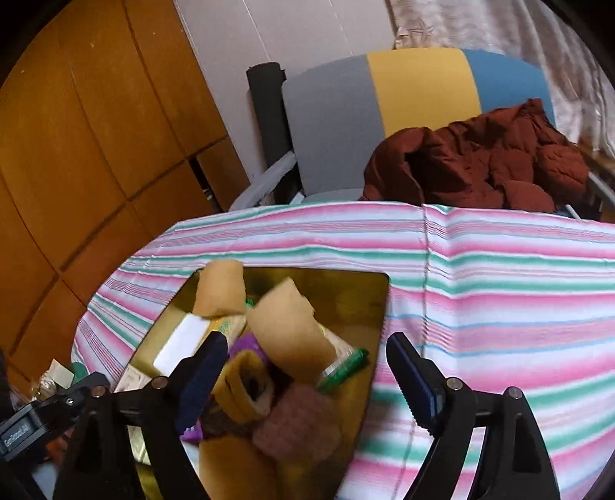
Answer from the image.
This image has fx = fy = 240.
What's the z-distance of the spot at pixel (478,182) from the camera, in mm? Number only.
556
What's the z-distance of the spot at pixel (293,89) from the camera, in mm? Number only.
748
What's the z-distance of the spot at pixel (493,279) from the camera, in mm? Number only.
205
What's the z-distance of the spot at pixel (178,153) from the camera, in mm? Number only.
889
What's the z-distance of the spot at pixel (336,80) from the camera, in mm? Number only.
662
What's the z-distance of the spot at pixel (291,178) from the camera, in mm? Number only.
989
